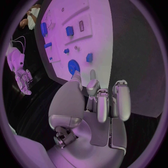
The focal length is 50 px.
how much farther is the surface at [63, 65] compared to the surface at [120, 41]
(a) 33.7 cm
(b) 15.5 cm
b

Judging from the image, how far is the surface at [110, 73] from the gear at [73, 66]?
(a) 28.1 cm
(b) 13.1 cm
b

distance camera the gear at [73, 66]
(a) 7.9 cm
(b) 17.3 cm
b

